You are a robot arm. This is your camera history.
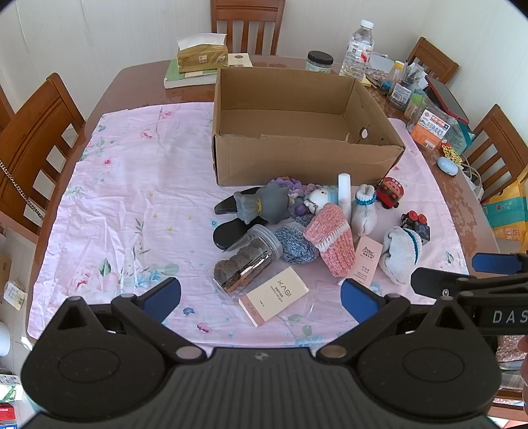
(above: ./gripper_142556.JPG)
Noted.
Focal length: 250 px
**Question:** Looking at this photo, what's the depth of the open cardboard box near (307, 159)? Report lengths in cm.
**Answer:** 33.5 centimetres

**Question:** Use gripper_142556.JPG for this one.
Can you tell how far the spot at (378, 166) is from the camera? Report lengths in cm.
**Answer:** 36.1 centimetres

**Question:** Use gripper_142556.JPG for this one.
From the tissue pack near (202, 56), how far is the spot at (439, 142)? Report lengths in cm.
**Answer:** 62.3 centimetres

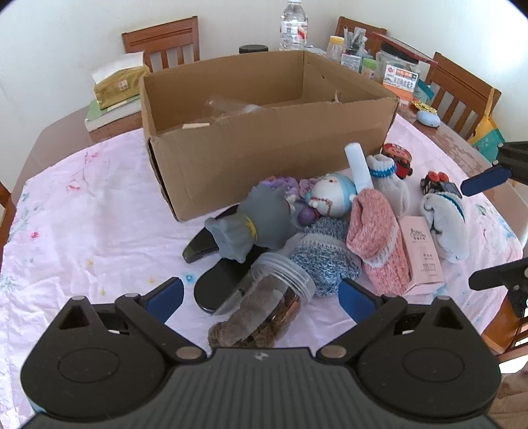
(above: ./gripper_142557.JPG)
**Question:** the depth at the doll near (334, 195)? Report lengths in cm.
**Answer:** 22.7 centimetres

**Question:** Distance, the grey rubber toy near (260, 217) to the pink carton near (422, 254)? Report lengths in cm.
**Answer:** 15.8 centimetres

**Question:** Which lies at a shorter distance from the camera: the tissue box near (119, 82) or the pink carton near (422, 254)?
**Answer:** The pink carton

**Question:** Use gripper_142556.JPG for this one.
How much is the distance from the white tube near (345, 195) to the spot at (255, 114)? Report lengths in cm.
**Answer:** 27.8 centimetres

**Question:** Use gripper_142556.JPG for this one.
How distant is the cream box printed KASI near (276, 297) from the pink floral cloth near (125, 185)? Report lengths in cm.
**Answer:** 30.2 centimetres

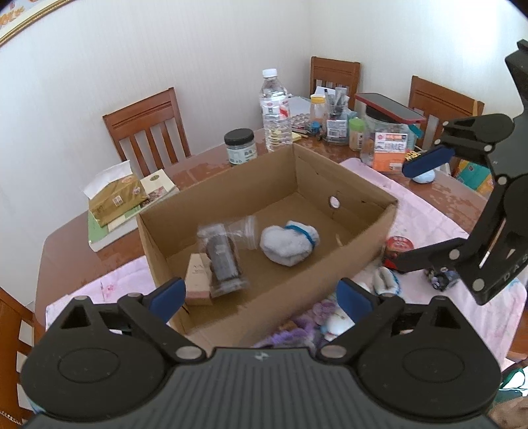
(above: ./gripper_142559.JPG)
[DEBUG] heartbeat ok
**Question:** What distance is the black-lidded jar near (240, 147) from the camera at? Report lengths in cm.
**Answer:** 54.7 centimetres

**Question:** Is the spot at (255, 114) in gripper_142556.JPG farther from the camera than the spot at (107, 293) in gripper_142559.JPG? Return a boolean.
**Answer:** True

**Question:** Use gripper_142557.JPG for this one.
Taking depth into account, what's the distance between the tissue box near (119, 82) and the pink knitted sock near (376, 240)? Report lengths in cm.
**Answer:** 54.2 centimetres

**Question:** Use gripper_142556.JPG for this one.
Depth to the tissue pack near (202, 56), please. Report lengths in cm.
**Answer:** 50.6 centimetres

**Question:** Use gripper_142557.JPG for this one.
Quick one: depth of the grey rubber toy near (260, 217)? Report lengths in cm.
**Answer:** 19.6 centimetres

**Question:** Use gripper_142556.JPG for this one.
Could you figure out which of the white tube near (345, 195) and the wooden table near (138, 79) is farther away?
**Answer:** The wooden table

